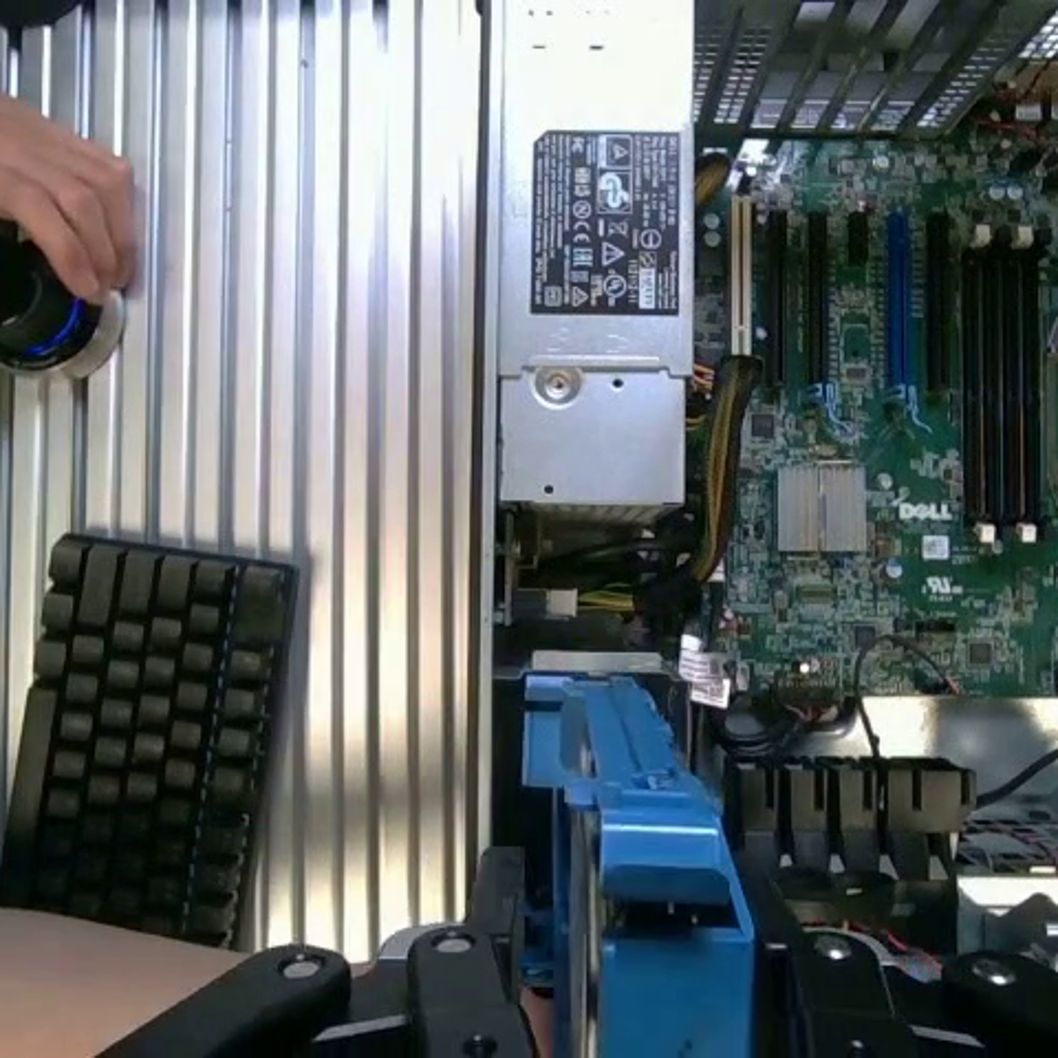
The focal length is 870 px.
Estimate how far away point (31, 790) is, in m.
0.42
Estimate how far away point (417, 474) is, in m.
0.46
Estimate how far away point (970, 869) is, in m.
0.36
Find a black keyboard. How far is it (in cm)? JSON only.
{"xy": [159, 655], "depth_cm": 42.2}
